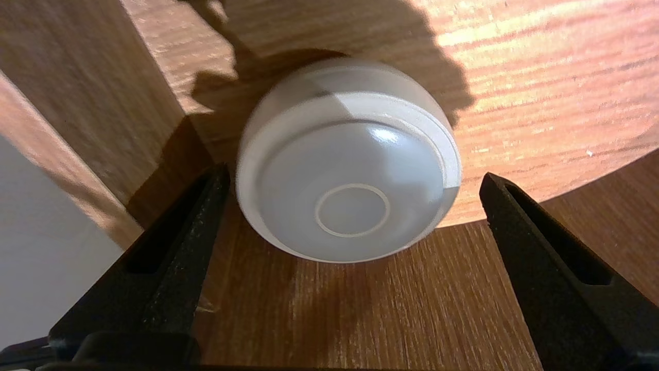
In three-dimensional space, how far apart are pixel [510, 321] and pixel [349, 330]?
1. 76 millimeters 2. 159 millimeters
1
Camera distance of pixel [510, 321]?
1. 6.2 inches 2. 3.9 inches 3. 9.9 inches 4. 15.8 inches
1
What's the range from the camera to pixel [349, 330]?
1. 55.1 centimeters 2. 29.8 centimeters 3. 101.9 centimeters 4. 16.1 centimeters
4
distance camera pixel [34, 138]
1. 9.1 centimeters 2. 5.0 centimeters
1
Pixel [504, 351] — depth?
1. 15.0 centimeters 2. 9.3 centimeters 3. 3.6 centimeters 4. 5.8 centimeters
1
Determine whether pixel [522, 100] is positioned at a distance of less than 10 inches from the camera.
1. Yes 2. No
1
